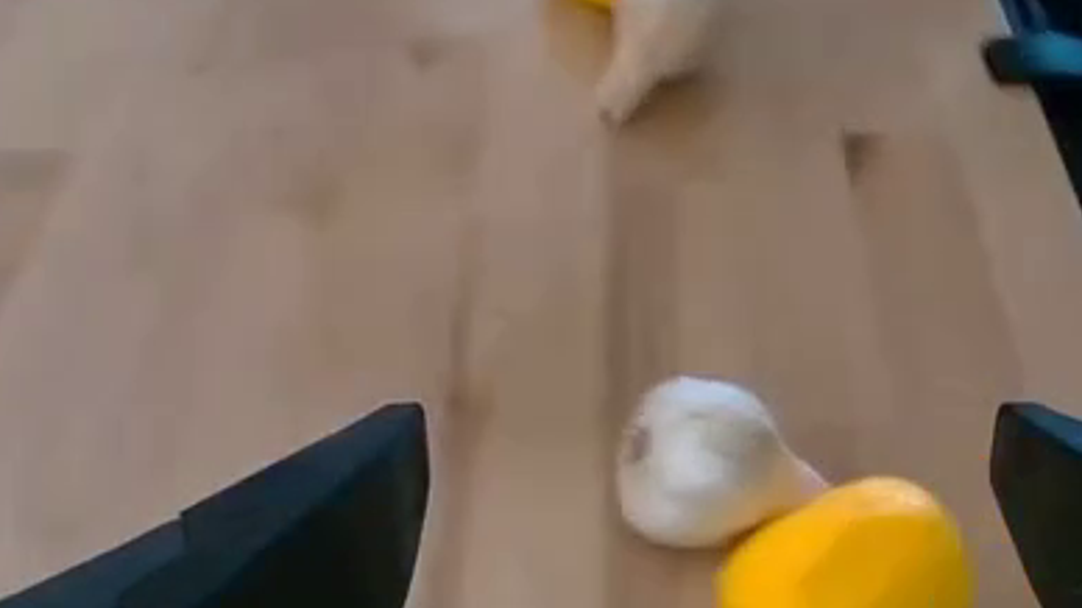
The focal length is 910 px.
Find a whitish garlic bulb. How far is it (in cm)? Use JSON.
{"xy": [704, 461], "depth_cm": 22.7}
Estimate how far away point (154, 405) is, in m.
0.262
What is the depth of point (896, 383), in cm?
29.3
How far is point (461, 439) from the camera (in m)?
0.266
